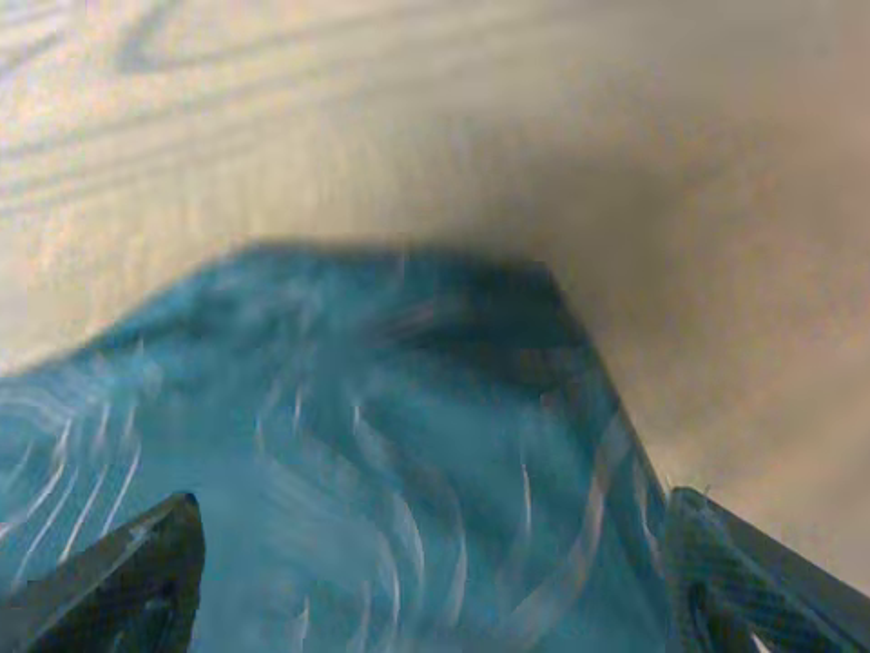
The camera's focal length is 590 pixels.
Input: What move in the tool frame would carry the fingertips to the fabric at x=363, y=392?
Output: 2.3 centimeters to the left, then 3.8 centimeters down, then 10.8 centimeters forward.
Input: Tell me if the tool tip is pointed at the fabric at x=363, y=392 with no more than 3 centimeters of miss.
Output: No.
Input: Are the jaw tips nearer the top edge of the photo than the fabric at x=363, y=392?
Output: No.
